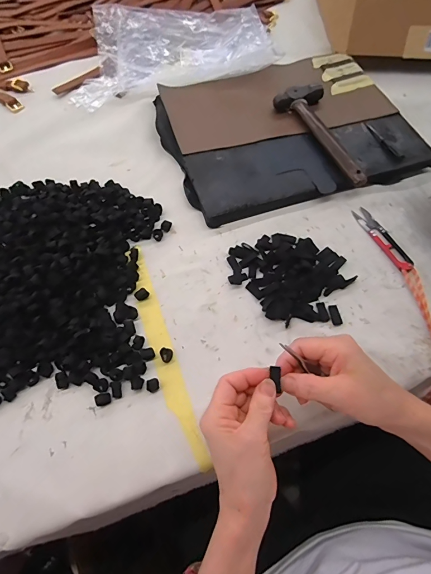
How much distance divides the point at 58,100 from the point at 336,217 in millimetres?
483

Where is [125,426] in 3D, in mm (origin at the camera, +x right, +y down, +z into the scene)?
(-89, 139, 336)

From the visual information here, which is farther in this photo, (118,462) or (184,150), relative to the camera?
(184,150)

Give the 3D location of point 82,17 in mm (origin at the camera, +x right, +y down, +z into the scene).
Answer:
(-258, -525, 657)

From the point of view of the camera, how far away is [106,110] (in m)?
0.544

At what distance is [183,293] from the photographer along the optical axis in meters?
0.400

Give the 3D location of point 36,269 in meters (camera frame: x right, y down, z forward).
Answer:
(-0.202, -0.020, 0.382)

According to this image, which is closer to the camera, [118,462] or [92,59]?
[118,462]

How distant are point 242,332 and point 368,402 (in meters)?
0.151

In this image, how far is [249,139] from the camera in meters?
0.499

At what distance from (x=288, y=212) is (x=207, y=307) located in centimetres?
17.7

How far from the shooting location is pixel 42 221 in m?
0.426

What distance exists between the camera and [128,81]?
0.557m

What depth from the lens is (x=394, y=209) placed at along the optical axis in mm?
467

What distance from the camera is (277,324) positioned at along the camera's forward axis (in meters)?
0.382

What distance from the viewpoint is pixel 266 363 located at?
363 millimetres

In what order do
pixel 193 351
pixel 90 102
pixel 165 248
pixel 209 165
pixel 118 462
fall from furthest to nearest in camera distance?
pixel 90 102
pixel 209 165
pixel 165 248
pixel 193 351
pixel 118 462

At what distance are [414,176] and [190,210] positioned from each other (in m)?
0.337

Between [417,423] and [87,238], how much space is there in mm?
393

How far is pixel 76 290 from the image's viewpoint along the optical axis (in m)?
0.382

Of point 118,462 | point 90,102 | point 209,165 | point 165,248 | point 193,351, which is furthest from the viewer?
point 90,102

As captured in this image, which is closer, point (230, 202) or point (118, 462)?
point (118, 462)

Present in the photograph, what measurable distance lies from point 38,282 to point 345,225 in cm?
38.5
